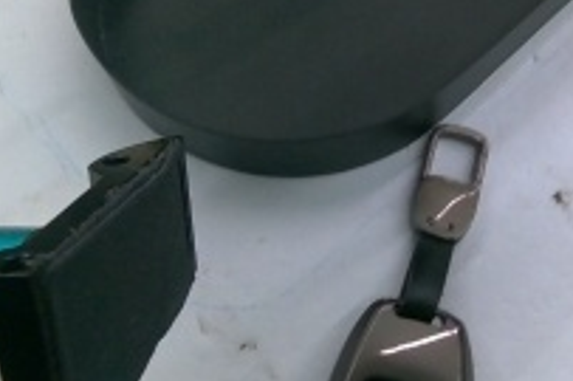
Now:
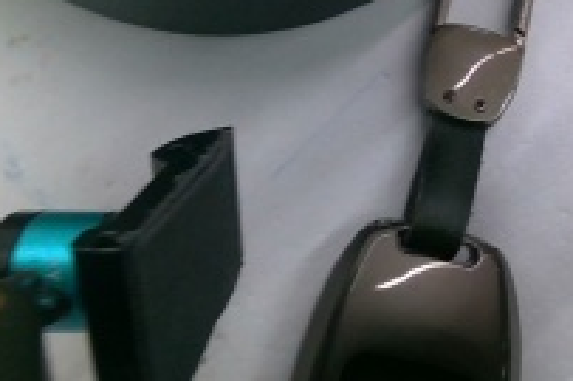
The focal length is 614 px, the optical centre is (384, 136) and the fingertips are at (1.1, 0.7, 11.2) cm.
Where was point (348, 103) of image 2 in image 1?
[362, 225]
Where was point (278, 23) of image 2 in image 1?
[317, 170]
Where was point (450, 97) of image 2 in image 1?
[430, 221]
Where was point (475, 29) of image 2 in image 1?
[449, 179]
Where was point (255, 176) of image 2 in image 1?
[300, 274]
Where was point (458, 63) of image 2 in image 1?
[438, 200]
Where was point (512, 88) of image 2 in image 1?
[472, 218]
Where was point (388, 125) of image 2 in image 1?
[389, 240]
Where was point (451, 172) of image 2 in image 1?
[430, 269]
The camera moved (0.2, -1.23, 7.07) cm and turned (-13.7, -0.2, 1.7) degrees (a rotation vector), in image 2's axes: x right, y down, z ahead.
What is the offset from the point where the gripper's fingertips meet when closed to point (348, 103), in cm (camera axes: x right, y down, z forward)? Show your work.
Match in image 1: (362, 225)
Lens distortion: small
Corrected for the turn = (362, 225) rotated by (13.7, 0.2, -1.7) degrees = (365, 78)
Parallax in y = 78 − 103 = -25 px
Pixels from centre = 78 − 136 = -58 px
Depth = (focal length × move down − pixels from centre × move ahead) / parallax = (614 × (-1.23) − (-58) × 7.07) / (-25) = (-755.22 − (-410.06)) / (-25) = -345.16 / (-25) = 13.8 cm
Right of the camera = (x − centre x) × depth / focal length = (348 − 384) × 13.8 / 614 = -0.8 cm
Down from the camera = (y − centre y) × depth / focal length = (103 − 136) × 13.8 / 614 = -0.7 cm
From the fingertips = (right, down, depth) − fingertips = (-0.8, -0.7, 13.8) − (1.1, 0.7, 11.2) = (-1.9, -1.4, 2.6) cm
Is that point where the fingertips would close? no
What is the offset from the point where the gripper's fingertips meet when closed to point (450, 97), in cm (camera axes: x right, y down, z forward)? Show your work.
Match in image 1: (430, 221)
Lens distortion: small
Corrected for the turn = (430, 221) rotated by (13.7, 0.2, -1.7) degrees = (432, 72)
Parallax in y = 72 − 97 = -25 px
Pixels from centre = 72 − 136 = -64 px
Depth = (focal length × move down − pixels from centre × move ahead) / parallax = (614 × (-1.23) − (-64) × 7.07) / (-25) = (-755.22 − (-452.48)) / (-25) = -302.74 / (-25) = 12.1 cm
Right of the camera = (x − centre x) × depth / focal length = (450 − 384) × 12.1 / 614 = 1.3 cm
Down from the camera = (y − centre y) × depth / focal length = (97 − 136) × 12.1 / 614 = -0.8 cm
From the fingertips = (right, down, depth) − fingertips = (1.3, -0.8, 12.1) − (1.1, 0.7, 11.2) = (0.2, -1.5, 0.9) cm
Is that point where the fingertips would close? maybe
